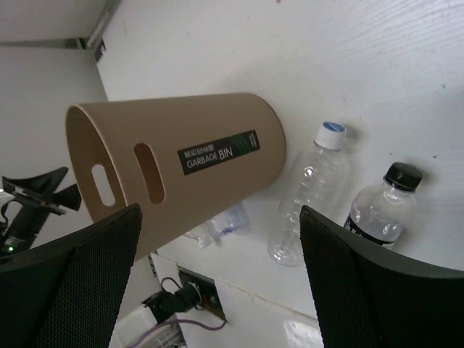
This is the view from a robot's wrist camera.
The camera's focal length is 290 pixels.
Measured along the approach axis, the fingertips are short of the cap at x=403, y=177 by 0.090 metres.
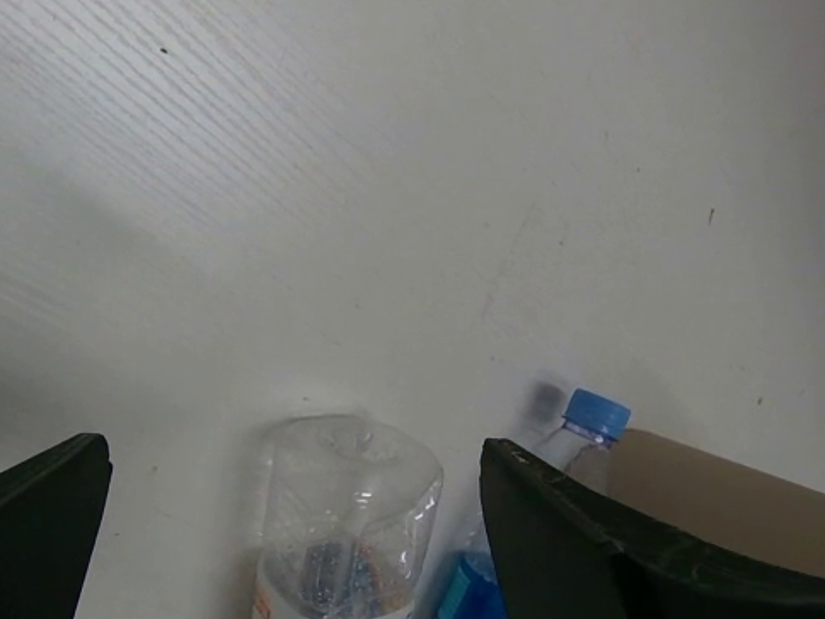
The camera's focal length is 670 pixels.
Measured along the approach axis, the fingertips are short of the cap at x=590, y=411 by 0.135 metres.
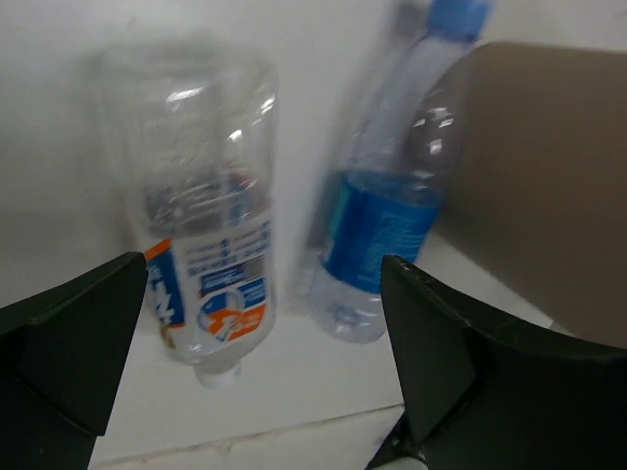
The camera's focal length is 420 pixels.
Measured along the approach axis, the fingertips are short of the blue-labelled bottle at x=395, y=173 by 0.108 metres.
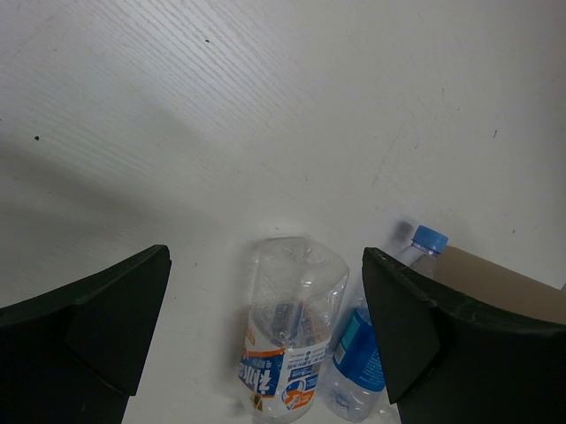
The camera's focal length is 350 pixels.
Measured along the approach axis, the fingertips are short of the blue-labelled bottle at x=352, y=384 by 0.011 metres.
